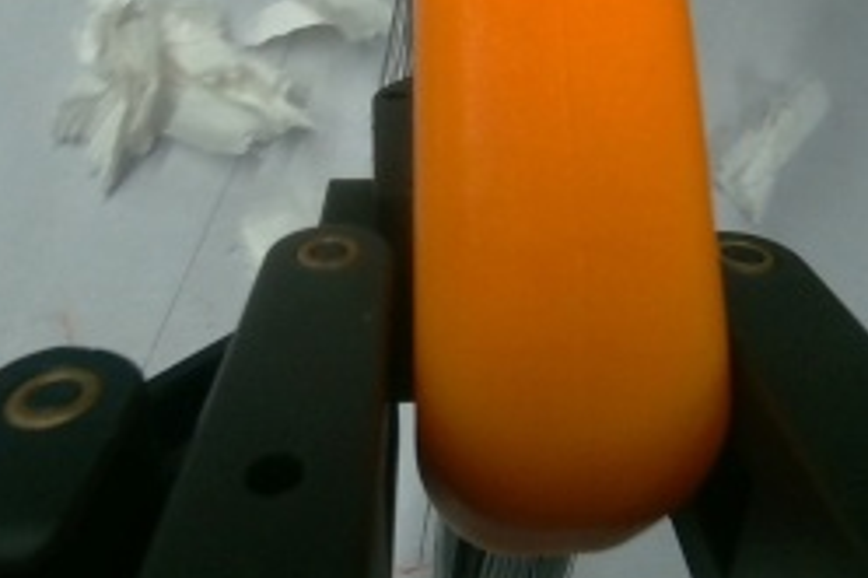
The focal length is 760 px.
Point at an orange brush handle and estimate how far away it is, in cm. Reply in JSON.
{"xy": [572, 366], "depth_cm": 6.9}
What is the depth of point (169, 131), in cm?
19.7
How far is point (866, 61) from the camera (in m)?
0.216
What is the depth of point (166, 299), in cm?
19.2
